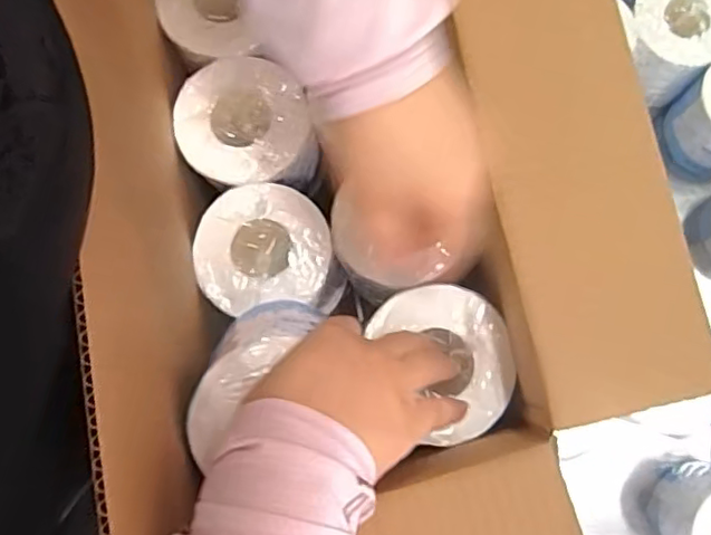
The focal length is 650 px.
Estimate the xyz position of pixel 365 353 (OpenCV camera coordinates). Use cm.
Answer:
(0.6, 4.5, 34.5)

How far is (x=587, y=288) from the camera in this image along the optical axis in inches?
14.42

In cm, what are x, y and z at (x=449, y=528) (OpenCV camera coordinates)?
(4.8, 13.2, 33.4)

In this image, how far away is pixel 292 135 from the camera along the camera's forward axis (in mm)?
475

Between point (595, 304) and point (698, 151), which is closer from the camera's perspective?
point (595, 304)

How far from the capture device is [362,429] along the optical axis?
0.313 meters

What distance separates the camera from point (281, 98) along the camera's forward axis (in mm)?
481

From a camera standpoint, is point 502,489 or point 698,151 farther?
point 698,151

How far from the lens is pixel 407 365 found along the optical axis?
1.159 feet

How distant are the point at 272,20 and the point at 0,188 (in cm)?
13.6

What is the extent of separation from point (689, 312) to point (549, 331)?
80 millimetres

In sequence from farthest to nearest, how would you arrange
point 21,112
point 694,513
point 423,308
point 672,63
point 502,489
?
point 672,63
point 694,513
point 423,308
point 502,489
point 21,112

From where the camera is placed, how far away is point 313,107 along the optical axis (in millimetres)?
478

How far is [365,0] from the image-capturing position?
0.842 feet

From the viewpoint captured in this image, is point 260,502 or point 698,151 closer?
point 260,502

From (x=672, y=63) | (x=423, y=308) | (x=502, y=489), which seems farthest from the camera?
(x=672, y=63)

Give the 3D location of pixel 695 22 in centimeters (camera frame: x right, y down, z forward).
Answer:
(32.9, -23.6, 58.7)

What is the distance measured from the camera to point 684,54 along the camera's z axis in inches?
23.14

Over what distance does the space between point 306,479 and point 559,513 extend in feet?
0.452

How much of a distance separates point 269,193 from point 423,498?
0.243 metres

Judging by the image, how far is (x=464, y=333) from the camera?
39.9 centimetres

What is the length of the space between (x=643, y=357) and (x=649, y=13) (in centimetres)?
41.1

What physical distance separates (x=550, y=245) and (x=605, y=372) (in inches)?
3.09
